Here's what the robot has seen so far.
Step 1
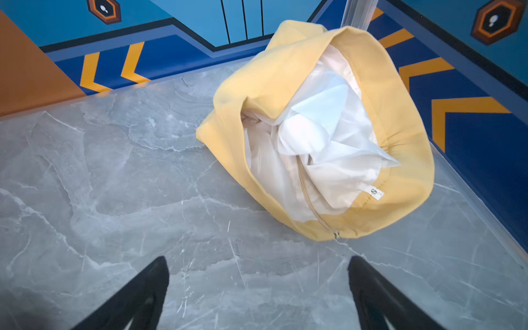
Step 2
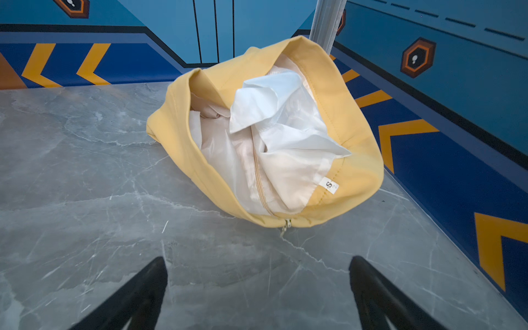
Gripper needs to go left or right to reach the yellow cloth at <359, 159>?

Right.

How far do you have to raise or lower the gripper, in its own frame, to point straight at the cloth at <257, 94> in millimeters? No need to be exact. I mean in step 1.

Up 54 mm.

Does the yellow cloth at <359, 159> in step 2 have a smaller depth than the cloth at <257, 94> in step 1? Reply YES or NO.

YES.

